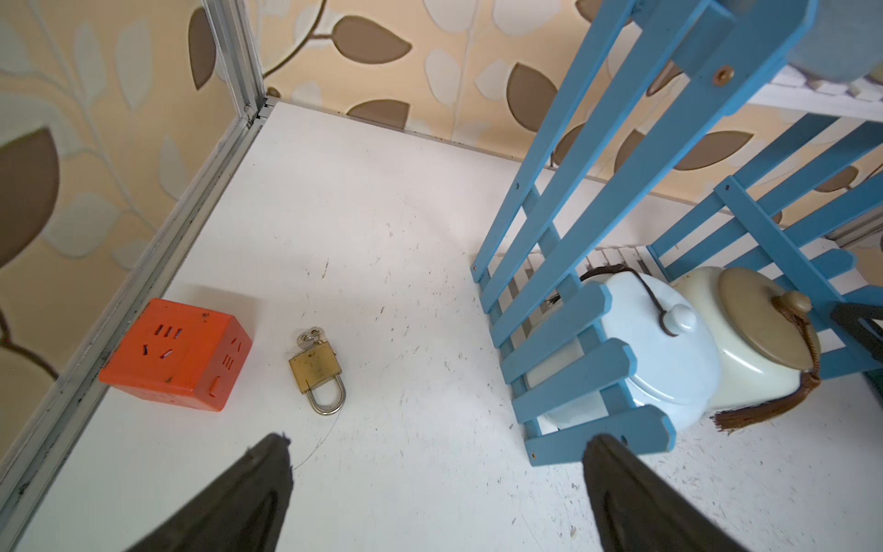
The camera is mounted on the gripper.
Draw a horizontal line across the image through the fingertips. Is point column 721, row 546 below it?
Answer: Yes.
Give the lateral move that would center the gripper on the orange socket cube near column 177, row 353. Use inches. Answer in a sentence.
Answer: For the fingers to line up with the orange socket cube near column 177, row 353, the hand should shift 7.2 inches to the left.
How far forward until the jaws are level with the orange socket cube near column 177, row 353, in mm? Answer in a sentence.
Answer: Looking down the gripper's axis, the fingertips are behind the orange socket cube near column 177, row 353 by 106 millimetres.
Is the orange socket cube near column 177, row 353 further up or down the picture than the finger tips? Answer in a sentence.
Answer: The orange socket cube near column 177, row 353 is further up in the picture.
